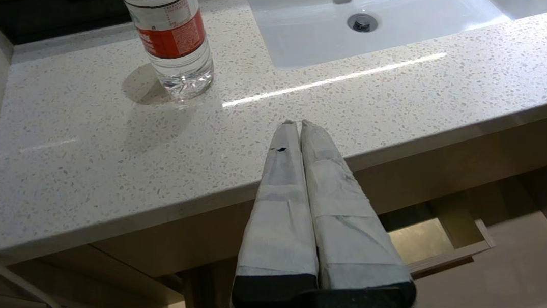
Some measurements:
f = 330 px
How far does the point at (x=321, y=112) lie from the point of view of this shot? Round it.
36 centimeters
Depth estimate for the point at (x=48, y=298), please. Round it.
35 centimeters
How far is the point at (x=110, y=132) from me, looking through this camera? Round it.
35 centimeters
